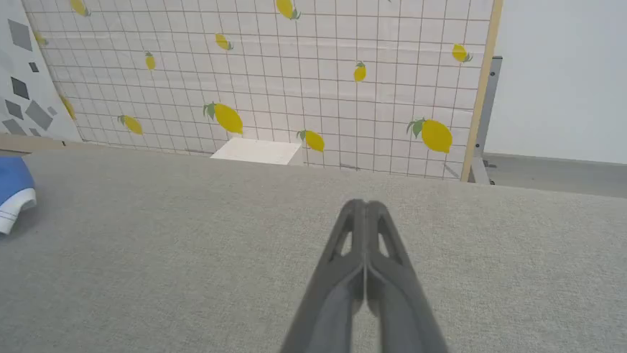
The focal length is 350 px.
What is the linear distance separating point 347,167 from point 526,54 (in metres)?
0.571

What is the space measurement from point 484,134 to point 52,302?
1.055 metres

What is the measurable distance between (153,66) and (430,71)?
0.758 meters

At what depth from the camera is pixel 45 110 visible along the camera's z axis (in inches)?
49.27

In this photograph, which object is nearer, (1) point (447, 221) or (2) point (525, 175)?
(1) point (447, 221)

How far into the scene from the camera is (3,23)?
43.49 inches

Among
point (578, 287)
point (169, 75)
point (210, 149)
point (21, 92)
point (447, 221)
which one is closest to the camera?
point (578, 287)

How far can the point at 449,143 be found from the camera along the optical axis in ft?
2.913

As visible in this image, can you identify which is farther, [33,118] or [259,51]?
[33,118]

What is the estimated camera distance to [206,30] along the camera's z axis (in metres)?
0.932

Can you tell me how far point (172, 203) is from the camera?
410 mm

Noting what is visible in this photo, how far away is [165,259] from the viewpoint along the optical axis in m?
0.329

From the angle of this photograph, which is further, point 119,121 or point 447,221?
point 119,121

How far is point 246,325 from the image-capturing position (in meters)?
0.263

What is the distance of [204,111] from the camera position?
3.496 ft

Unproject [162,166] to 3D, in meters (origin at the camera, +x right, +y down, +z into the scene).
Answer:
(-0.201, -0.013, 0.498)

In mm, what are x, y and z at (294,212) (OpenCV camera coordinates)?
(-20, 38, 379)

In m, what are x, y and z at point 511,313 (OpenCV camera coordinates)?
(0.149, 0.104, 0.252)

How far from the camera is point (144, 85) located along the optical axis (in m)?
1.082

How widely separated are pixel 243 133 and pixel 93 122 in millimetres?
534

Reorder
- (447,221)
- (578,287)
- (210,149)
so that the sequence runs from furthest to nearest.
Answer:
(210,149) → (447,221) → (578,287)

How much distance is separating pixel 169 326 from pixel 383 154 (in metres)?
0.774

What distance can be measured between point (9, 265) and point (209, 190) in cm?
18.9
